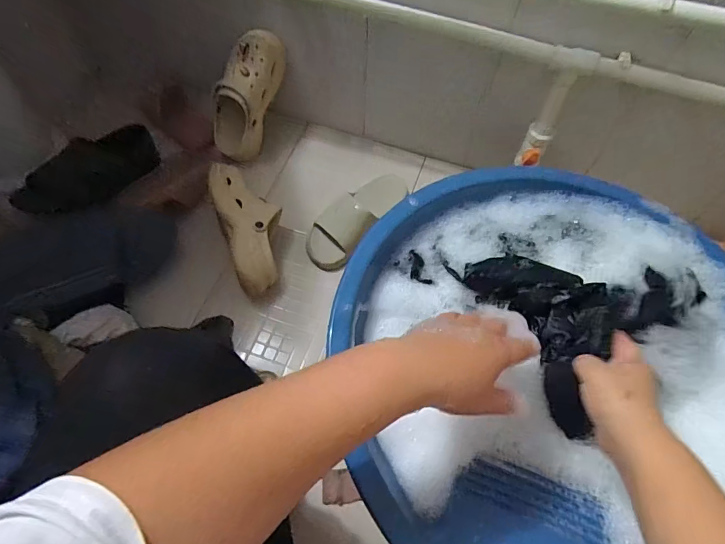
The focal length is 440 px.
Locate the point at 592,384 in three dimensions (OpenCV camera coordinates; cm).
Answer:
(19.6, 9.6, 37.6)

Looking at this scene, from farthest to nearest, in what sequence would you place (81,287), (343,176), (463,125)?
(343,176), (463,125), (81,287)

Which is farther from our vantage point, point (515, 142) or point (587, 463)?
point (515, 142)

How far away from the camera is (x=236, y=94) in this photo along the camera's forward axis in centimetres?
88.6

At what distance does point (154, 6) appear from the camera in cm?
100.7

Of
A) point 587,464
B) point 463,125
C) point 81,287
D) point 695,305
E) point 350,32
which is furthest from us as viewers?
point 463,125

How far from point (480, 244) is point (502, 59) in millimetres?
430

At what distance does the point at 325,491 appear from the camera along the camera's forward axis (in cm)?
68.9

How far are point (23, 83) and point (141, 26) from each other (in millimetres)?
315

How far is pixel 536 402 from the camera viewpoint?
444mm

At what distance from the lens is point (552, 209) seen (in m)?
0.553

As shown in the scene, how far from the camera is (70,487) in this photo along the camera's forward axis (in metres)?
0.219

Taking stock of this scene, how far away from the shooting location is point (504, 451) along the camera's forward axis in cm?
43.2

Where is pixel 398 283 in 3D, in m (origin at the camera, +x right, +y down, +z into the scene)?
(0.040, 0.013, 0.493)

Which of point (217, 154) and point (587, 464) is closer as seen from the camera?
point (587, 464)

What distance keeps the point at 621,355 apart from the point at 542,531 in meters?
0.172

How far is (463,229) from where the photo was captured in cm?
54.2

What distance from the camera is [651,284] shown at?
49.3cm

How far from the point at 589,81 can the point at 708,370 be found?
0.501 meters

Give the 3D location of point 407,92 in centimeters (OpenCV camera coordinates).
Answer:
(9.7, -38.6, 94.8)

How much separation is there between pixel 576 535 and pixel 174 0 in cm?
126.1

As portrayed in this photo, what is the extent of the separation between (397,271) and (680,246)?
13.45 inches

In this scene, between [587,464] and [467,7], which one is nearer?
[587,464]
